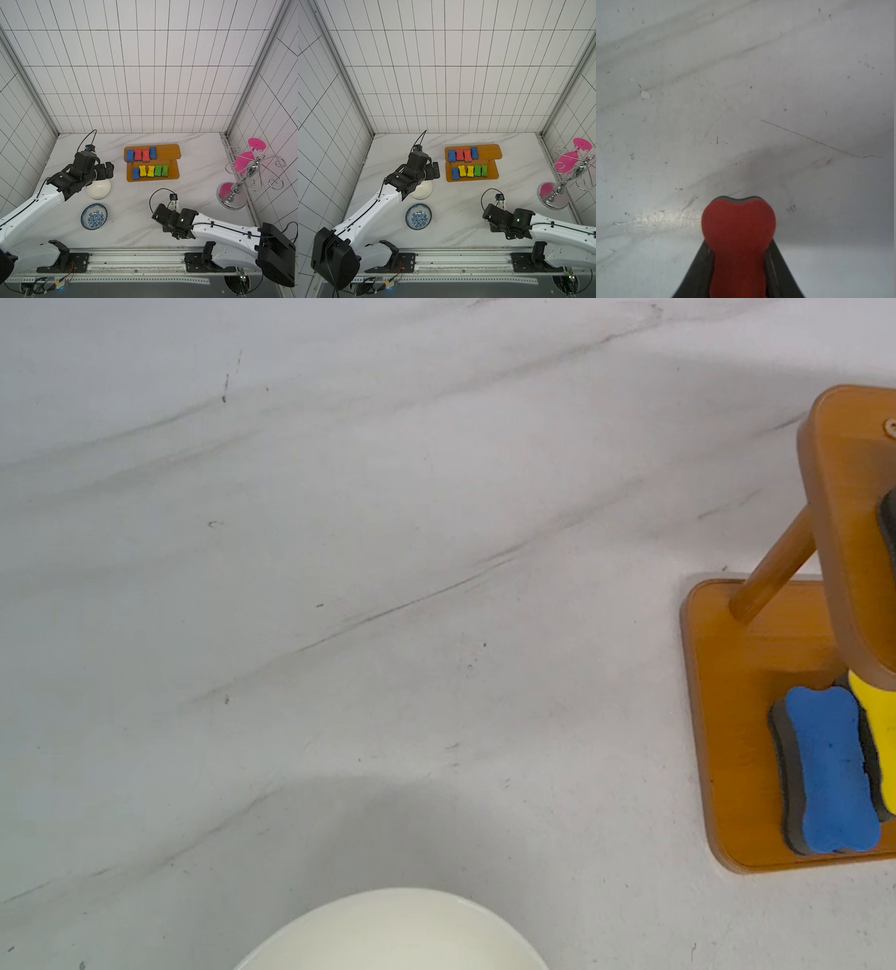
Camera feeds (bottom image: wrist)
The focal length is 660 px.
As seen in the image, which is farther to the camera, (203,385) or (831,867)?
(203,385)

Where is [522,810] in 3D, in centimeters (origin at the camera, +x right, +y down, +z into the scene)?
(3.5, 7.2, 28.9)

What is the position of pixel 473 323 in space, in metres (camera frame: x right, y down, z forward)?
(0.018, -0.162, 0.384)

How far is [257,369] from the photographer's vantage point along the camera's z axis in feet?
1.215

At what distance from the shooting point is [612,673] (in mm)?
310

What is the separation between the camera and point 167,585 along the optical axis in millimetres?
329

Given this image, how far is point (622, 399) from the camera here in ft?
1.206

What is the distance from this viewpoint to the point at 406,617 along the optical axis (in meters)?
0.321

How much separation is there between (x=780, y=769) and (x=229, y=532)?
271 mm

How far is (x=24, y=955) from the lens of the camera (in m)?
0.279

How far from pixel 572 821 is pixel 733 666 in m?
0.106

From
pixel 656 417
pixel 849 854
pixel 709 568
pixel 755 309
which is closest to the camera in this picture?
pixel 849 854

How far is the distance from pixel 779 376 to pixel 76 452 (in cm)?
36.7

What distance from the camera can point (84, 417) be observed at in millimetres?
358

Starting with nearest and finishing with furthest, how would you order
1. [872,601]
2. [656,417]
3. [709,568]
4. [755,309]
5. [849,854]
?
[872,601] → [849,854] → [709,568] → [656,417] → [755,309]

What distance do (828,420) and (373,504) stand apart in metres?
0.215

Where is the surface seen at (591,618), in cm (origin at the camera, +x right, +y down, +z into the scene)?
(7.3, -0.7, 32.0)

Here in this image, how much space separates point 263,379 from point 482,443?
0.360ft

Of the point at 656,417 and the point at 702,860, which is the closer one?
the point at 702,860

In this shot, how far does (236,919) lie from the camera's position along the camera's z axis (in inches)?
10.98

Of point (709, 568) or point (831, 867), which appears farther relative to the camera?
point (709, 568)

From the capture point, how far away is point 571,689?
0.307 m

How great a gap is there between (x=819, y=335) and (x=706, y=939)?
1.156 ft
